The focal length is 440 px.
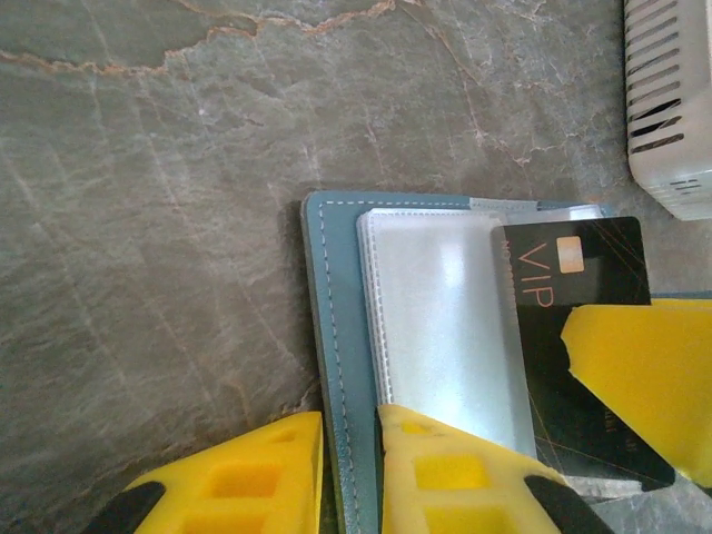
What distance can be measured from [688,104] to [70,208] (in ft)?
0.85

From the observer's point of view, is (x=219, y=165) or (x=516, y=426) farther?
(x=516, y=426)

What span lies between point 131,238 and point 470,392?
0.09 metres

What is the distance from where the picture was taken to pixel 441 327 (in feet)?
0.38

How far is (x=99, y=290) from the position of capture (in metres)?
0.07

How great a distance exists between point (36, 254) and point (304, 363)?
0.180 feet

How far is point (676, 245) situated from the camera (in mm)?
270

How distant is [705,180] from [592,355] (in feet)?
0.52

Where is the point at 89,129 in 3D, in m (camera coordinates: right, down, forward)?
(-0.046, -0.025, 0.077)

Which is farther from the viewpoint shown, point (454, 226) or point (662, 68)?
point (662, 68)

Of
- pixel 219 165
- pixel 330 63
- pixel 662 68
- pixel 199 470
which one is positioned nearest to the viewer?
pixel 199 470

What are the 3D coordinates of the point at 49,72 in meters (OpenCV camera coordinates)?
(-0.052, -0.033, 0.074)

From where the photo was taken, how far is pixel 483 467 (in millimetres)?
67

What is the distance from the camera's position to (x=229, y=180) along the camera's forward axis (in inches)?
3.64

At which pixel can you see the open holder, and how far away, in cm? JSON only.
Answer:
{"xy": [334, 323], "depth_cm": 9.8}

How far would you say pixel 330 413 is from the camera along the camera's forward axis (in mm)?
96

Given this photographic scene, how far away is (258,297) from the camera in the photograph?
0.307 ft

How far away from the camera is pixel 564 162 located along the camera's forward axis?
0.19 m
